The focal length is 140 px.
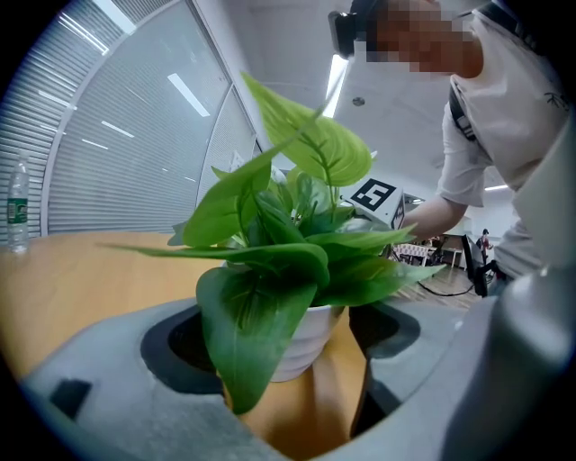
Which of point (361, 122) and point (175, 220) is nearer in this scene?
point (175, 220)

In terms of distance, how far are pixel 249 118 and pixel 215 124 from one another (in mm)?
917

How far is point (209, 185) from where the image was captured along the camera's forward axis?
1240mm

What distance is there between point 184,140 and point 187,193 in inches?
16.96

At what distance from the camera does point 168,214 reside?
80.6 cm

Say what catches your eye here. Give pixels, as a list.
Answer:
- water bottle (16, 203)
- big leaf (253, 334)
- white ribbed flower pot (306, 338)

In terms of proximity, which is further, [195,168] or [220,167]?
[220,167]

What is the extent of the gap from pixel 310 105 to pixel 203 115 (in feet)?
7.63

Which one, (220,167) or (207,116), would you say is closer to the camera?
(207,116)

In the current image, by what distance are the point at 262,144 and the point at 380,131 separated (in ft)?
8.11

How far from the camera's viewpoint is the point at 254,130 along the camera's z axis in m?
2.00

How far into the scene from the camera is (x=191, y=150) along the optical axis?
890 millimetres

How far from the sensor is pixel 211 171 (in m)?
1.23

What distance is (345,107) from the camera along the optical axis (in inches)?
76.74

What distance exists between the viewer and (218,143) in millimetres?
1216

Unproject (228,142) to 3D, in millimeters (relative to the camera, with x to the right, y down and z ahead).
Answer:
(-740, -1037, 1396)

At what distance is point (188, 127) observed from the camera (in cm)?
77.5

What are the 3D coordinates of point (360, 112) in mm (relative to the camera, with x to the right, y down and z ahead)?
(1340, -2198, 1940)
